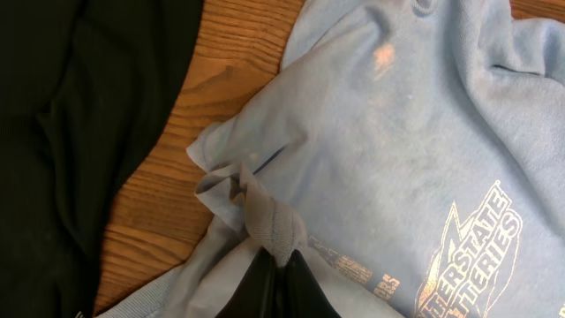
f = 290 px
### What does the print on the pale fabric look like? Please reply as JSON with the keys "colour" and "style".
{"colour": "cream", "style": "outlined logo with block lettering"}

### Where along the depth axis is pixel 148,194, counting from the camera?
191 mm

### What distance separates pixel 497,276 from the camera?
193 mm

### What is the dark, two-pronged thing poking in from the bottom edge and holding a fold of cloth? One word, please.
Gripper

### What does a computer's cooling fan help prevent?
Overheating

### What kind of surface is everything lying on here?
Brown wood with visible grain

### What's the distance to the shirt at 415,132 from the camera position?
186 mm

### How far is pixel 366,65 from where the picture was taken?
182 mm

